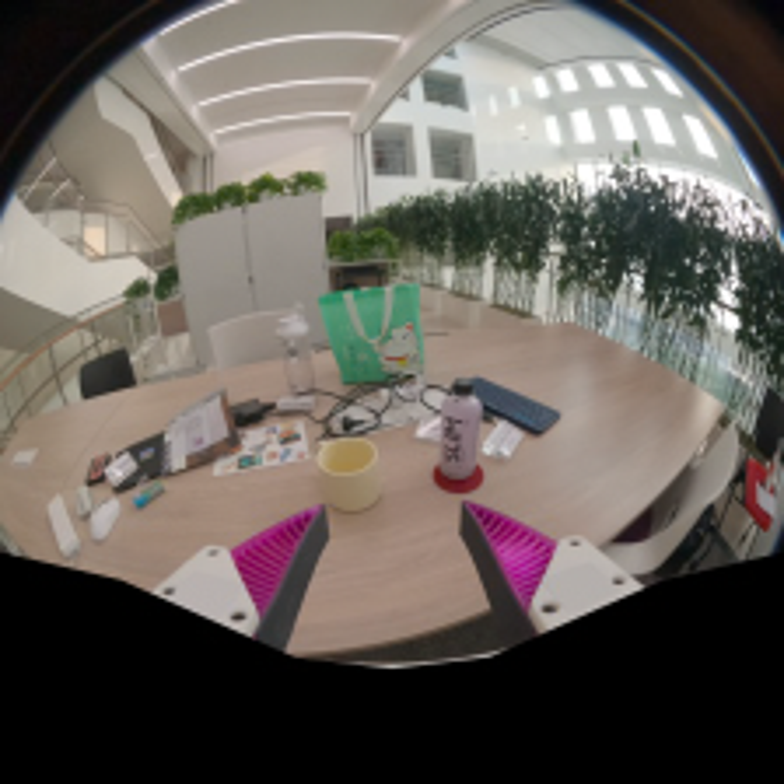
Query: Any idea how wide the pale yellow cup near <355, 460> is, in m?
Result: 0.077 metres
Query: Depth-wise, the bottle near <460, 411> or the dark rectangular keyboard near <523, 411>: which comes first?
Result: the bottle
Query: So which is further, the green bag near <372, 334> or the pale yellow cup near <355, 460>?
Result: the green bag
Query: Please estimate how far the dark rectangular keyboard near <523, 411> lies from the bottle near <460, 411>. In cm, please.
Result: 28.8 centimetres
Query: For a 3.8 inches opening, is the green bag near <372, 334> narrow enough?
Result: no
